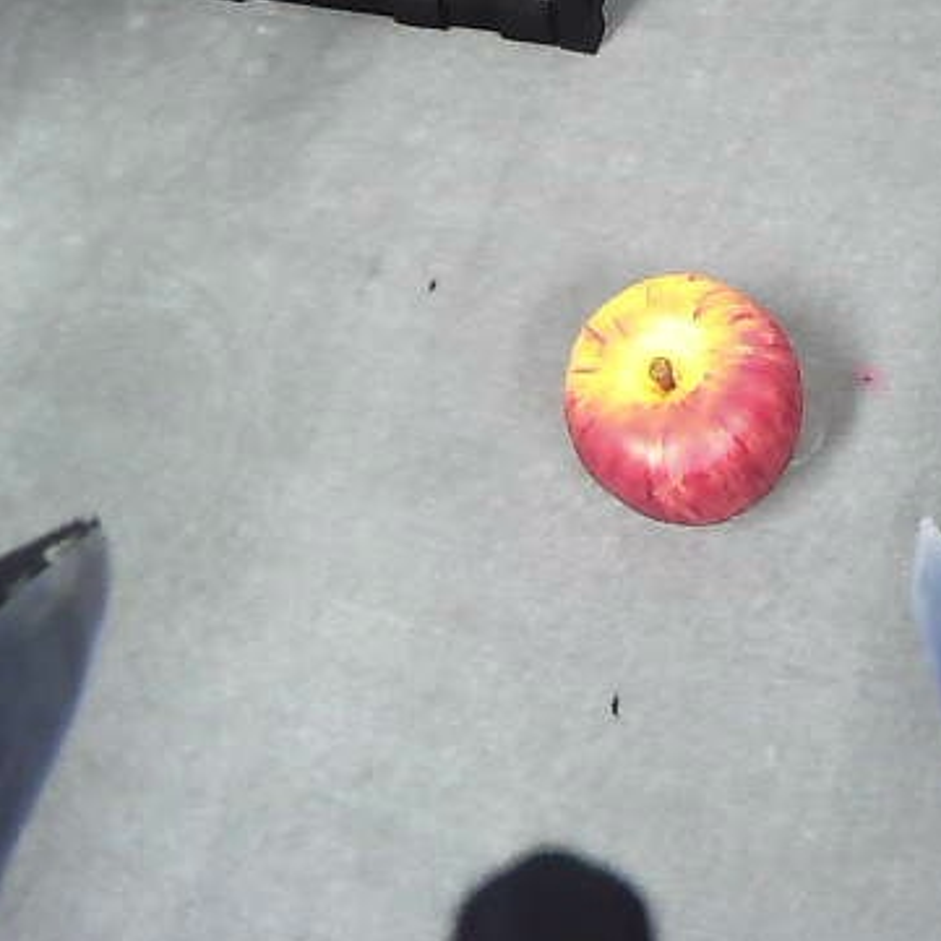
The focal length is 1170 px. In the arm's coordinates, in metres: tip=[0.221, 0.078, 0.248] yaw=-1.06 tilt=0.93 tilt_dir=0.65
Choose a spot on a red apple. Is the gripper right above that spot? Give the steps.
Red apple: at (689, 400)
Spot straight below the gripper: (676, 845)
Error right in the image ~ 0.013 m
Error up in the image ~ 0.107 m
Image right, in the arm's axes = (cos(yaw), sin(yaw)) = (cos(-1.06), sin(-1.06)) = (0.489, -0.872)
Image up, in the arm's axes = (-sin(yaw), cos(yaw)) = (0.872, 0.489)
Move = error right * image right + error up * image up = 0.013 * (0.489, -0.872) + 0.107 * (0.872, 0.489) = (0.100, 0.041) m
Target = tip + move = (0.221, 0.078) + (0.100, 0.041) = (0.321, 0.119) m
Length of the move = sqrt(0.100**2 + 0.041**2) = 0.108 m
Lined up (within 0.02 m)? 0.108 >= 0.02, so no
